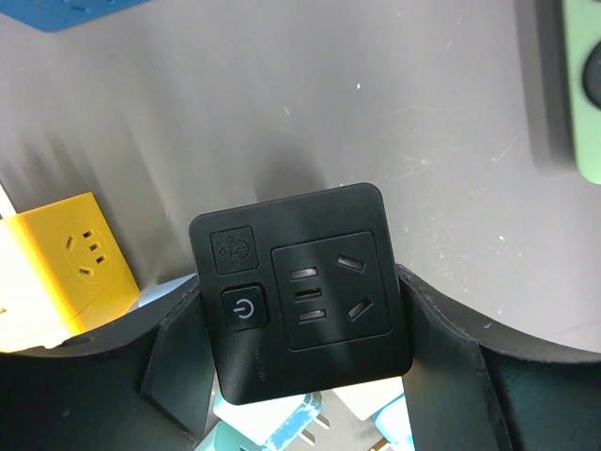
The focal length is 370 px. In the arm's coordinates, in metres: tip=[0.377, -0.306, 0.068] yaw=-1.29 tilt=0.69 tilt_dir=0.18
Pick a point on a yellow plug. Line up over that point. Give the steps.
Yellow plug: at (68, 282)
Going straight down, the gripper lands at: (307, 273)
Error right in the picture: about -0.094 m
Error up in the picture: about -0.001 m
Picture right, in the arm's axes = (cos(yaw), sin(yaw)) = (cos(-1.29), sin(-1.29)) = (0.277, -0.961)
Picture up, in the arm's axes = (-sin(yaw), cos(yaw)) = (0.961, 0.277)
Move = error right * picture right + error up * picture up = -0.094 * (0.277, -0.961) + (-0.001) * (0.961, 0.277) = (-0.027, 0.090) m
Goal = tip + move = (0.377, -0.306) + (-0.027, 0.090) = (0.350, -0.216) m
Distance to move = sqrt((-0.027)^2 + 0.090^2) = 0.094 m
Lined up to begin with (within 0.02 m)? 0.094 >= 0.02, so no
